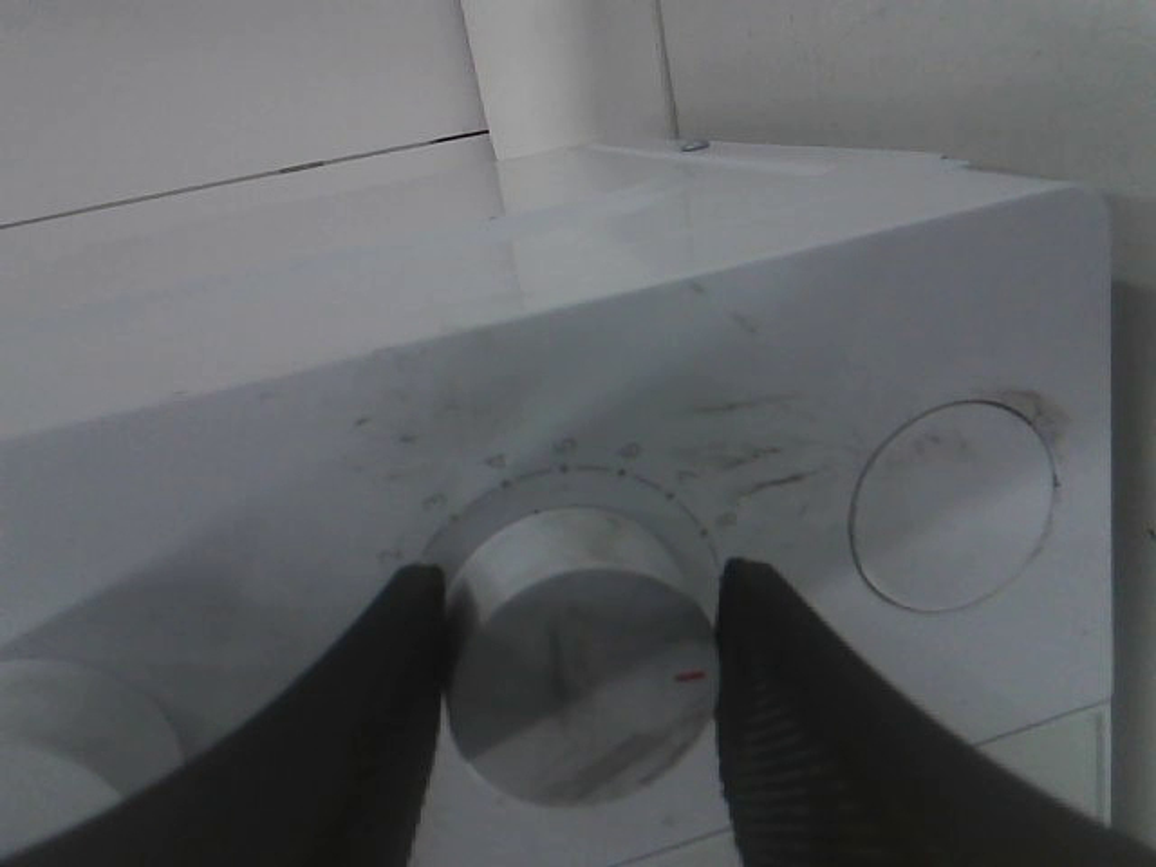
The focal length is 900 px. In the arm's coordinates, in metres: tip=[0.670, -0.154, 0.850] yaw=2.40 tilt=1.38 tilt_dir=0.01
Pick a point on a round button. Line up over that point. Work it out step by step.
Round button: at (952, 497)
Where the gripper would land: (578, 633)
Offset right in the picture: about -0.008 m, after correcting for the viewing angle (in raw pixels, the point is right of the landing spot)
Offset up in the picture: about -0.011 m, after correcting for the viewing angle (in raw pixels, the point is above the landing spot)
Picture right, in the arm's axes = (cos(yaw), sin(yaw)) = (cos(2.40), sin(2.40)) = (-0.737, 0.675)
Picture up, in the arm's axes = (-sin(yaw), cos(yaw)) = (-0.675, -0.737)
Move = offset right * picture right + offset up * picture up = -0.008 * (-0.737, 0.675) + (-0.011) * (-0.675, -0.737) = (0.013, 0.003) m
New position = tip + move = (0.670, -0.154) + (0.013, 0.003) = (0.683, -0.151) m
Length of the move = sqrt(0.013^2 + 0.003^2) = 0.013 m
Lined up before the move (within 0.02 m)? 0.013 < 0.02, so yes
